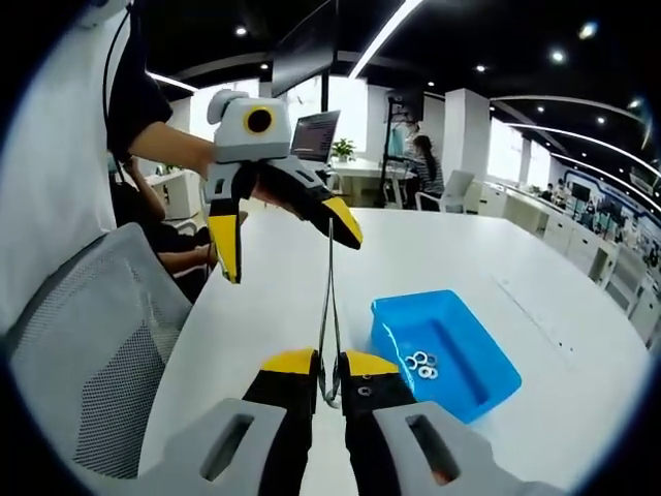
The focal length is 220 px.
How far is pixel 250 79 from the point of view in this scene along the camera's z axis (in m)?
3.280

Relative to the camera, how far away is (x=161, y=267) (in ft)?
0.800

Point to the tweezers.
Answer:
(331,290)

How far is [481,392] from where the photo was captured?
6.46 inches

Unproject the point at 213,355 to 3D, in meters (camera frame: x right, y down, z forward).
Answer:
(-0.140, 0.122, 0.209)

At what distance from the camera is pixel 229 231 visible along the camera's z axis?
0.138 meters

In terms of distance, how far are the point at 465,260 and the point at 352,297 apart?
0.308 metres

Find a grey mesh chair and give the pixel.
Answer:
[94, 342]

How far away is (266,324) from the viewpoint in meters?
0.266

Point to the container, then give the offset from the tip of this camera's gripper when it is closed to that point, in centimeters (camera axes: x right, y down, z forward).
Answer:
(454, 388), offset (13.2, 8.9, 5.4)

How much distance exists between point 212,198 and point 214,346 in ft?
0.589

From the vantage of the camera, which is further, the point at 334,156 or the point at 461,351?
the point at 334,156

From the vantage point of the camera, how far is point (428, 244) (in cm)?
51.5

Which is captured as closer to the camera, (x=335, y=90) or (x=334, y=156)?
(x=334, y=156)

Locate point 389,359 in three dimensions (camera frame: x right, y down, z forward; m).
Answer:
(0.059, 0.108, 0.198)

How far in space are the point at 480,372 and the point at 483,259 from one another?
36.5 centimetres

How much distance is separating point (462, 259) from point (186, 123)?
18.019ft

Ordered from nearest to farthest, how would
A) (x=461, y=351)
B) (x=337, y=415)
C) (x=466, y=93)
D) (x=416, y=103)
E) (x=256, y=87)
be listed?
1. (x=337, y=415)
2. (x=461, y=351)
3. (x=416, y=103)
4. (x=466, y=93)
5. (x=256, y=87)

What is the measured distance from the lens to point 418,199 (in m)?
2.042

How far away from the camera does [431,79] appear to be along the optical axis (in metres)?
2.940
